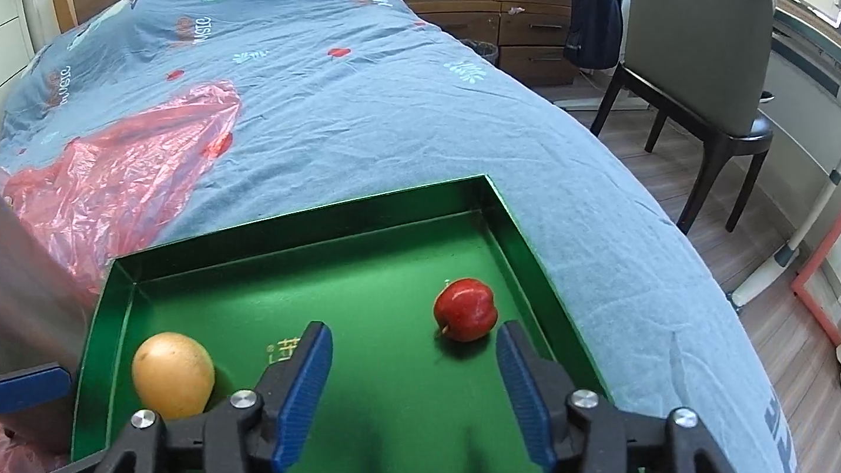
Operator: Which one is farther, camera-wise: the bed at x=318, y=87 or the apple at x=463, y=311?
Robot: The bed
Operator: Width of the apple at x=463, y=311 please. Report lengths in cm. A rough figure will do.
Robot: 3 cm
Operator: Distance, the red bag at x=124, y=168 to the bed at x=318, y=87? Report lengths in cm. A rough figure will do.
Robot: 28 cm
